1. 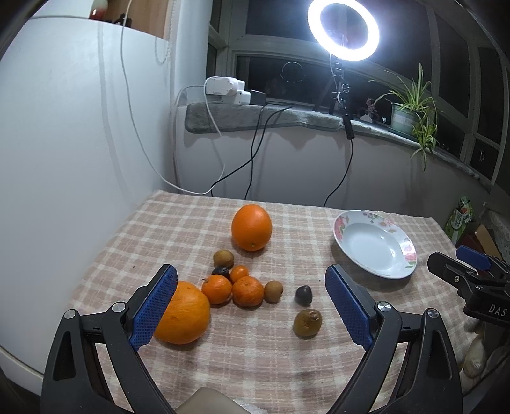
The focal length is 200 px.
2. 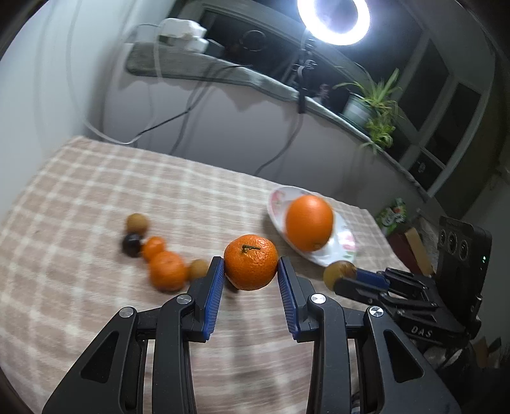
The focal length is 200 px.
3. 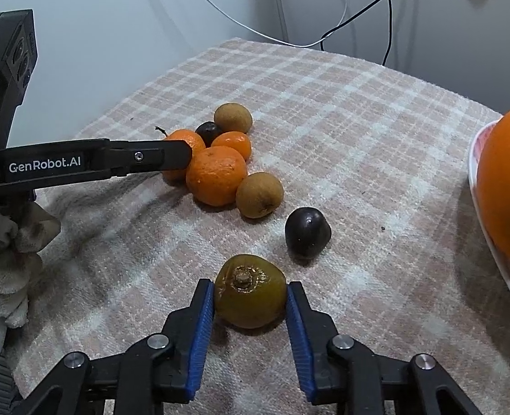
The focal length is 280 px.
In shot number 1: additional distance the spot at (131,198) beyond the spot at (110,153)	3.6 inches.
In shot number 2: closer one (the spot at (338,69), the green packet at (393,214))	The green packet at (393,214).
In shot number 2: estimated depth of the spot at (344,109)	23.6 inches.
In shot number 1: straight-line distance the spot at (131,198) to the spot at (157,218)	3.1 inches.
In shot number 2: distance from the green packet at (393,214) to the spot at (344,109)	21.8 inches.
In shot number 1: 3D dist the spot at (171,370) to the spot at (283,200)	21.2 inches.
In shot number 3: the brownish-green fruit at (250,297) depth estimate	4.1 inches.
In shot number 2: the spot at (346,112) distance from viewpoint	23.0 inches.
